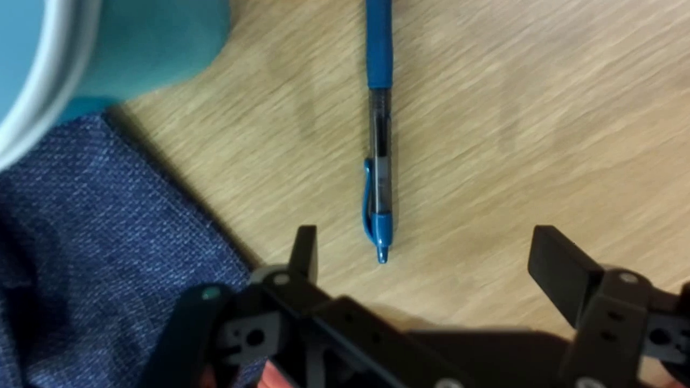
The spot at pixel (x=644, y=205) is how far from the camera in centimeters?
=> 19.9 centimeters.
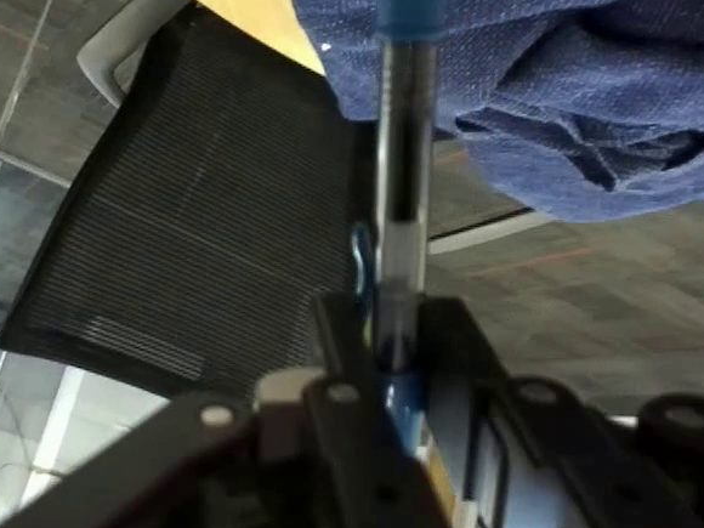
The spot at pixel (x=272, y=314) is how far from the camera in centimeters?
=> 112.9 centimeters.
